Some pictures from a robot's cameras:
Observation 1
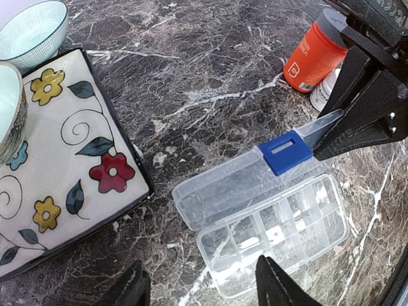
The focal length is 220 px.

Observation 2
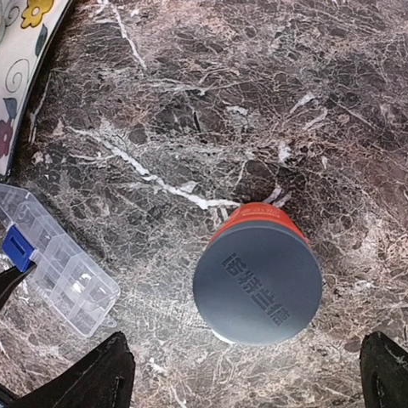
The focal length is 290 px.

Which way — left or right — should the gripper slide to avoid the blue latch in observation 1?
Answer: Left.
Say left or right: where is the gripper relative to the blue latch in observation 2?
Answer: Right.
